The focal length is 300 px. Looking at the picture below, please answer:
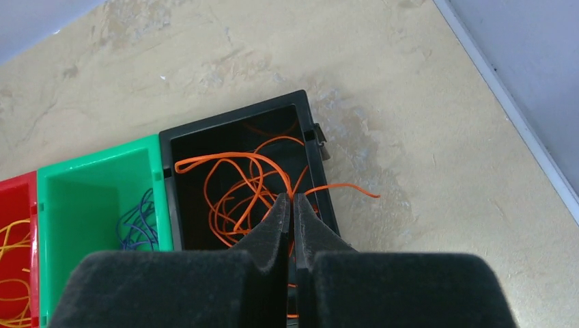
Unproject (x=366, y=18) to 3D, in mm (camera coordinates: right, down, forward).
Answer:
(71, -151, 296)

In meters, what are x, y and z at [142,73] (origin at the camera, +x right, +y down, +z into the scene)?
(-0.179, -0.112, 0.345)

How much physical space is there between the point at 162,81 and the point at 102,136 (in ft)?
0.32

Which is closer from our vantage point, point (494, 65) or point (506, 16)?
point (506, 16)

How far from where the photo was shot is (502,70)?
0.876 feet

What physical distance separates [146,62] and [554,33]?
0.39m

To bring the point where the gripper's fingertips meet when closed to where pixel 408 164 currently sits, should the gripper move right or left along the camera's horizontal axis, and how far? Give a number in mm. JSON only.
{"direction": "right", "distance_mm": 103}

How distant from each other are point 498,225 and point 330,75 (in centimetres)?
19.9

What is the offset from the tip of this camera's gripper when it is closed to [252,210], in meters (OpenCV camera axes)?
(-0.038, 0.024, 0.129)

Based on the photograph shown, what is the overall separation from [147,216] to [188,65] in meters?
0.17

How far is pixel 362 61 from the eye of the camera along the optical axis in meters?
0.29

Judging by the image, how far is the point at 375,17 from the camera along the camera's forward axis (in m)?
0.29

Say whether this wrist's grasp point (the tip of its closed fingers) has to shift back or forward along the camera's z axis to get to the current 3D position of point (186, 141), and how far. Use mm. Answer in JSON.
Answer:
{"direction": "forward", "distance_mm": 80}

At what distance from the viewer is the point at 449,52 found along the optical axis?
27.3 cm

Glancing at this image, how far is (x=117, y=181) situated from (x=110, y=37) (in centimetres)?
20.0

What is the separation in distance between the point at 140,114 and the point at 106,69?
8.2 cm

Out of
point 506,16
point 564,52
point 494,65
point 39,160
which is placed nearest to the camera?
point 564,52

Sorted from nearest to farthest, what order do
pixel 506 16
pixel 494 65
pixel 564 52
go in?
pixel 564 52
pixel 506 16
pixel 494 65

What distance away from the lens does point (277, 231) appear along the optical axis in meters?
0.09

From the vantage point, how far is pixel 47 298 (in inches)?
9.03

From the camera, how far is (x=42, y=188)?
9.76 inches

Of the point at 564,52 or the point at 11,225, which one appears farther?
the point at 11,225

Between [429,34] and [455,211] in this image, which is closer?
[455,211]

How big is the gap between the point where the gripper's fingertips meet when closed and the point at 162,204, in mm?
122

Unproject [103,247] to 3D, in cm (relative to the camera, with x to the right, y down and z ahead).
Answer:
(-18.6, 7.6, 28.5)

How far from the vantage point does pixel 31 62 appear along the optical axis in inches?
15.25

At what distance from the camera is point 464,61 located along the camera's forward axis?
0.883 ft
